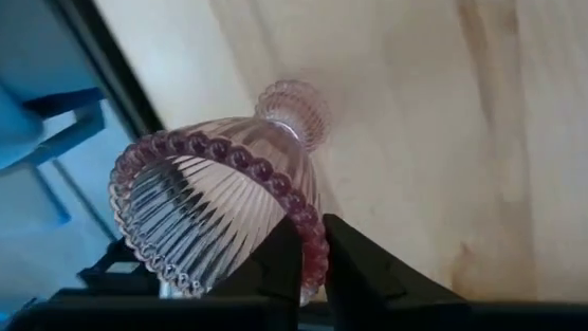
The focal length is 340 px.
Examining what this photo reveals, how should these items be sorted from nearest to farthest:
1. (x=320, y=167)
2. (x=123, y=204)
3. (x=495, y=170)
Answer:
(x=123, y=204)
(x=495, y=170)
(x=320, y=167)

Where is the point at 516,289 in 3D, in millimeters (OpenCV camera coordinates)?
(122, 68, 190)

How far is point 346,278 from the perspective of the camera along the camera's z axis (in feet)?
0.255

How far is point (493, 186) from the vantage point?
0.537 feet

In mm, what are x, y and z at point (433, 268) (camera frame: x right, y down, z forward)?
(81, 60, 202)

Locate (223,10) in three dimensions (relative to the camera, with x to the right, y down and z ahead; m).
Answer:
(-0.033, -0.074, 0.162)

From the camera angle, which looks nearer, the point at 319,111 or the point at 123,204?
the point at 123,204

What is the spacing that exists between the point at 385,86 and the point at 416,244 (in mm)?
95

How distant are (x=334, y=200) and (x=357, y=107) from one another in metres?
0.059

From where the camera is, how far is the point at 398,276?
0.066 m

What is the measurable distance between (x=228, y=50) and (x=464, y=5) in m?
0.105

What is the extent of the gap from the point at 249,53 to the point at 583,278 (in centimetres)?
20.1

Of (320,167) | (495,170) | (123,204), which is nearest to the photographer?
(123,204)

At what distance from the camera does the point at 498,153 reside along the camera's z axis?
155mm

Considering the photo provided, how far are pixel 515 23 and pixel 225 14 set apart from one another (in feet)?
0.395

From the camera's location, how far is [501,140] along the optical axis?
0.498ft

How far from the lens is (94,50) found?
0.190 meters

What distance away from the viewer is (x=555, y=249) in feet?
0.558

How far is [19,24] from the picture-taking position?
1.444 feet

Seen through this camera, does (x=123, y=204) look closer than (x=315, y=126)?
Yes

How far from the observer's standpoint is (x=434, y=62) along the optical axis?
14.4 centimetres

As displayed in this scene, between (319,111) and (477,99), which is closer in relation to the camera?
(477,99)

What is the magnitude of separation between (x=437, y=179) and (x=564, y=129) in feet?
0.175
